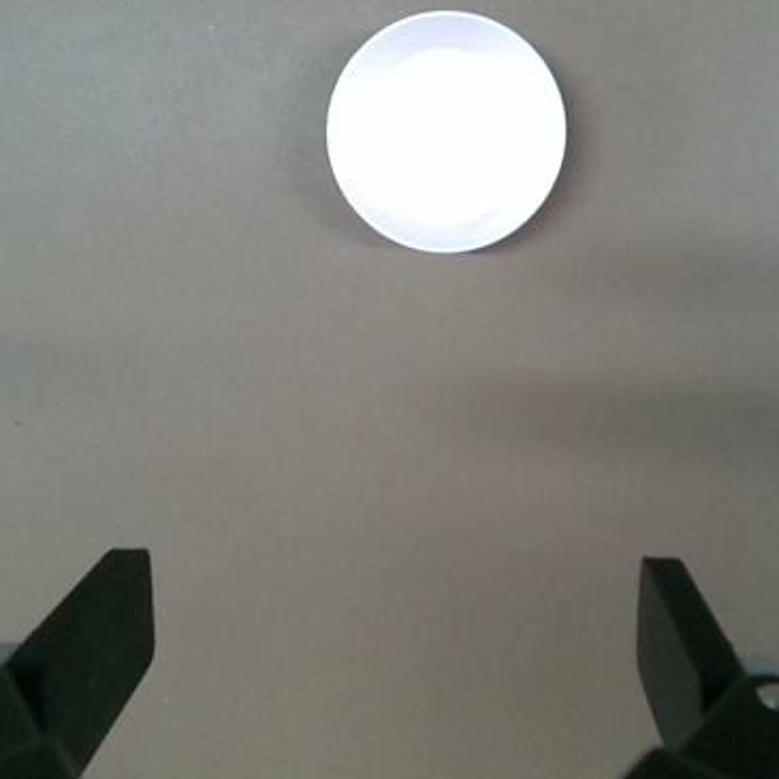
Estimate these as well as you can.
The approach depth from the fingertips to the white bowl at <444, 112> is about 11.9 in.
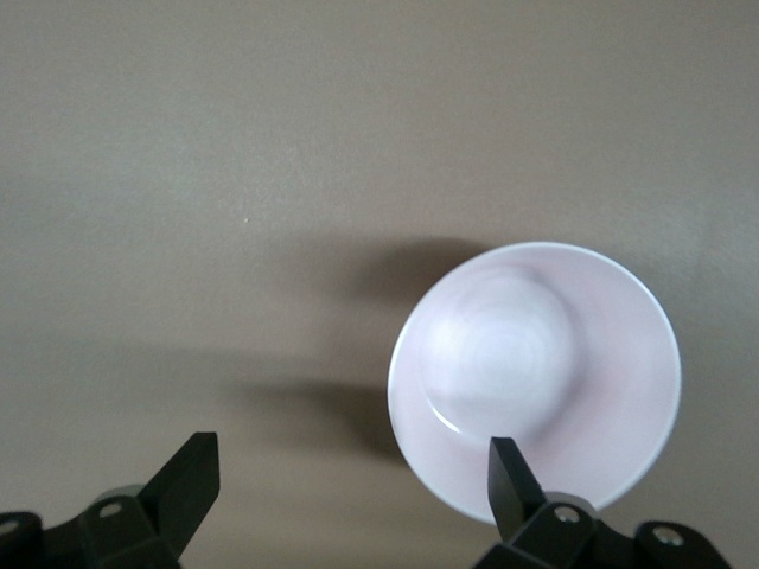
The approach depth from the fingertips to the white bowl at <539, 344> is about 2.4 in.
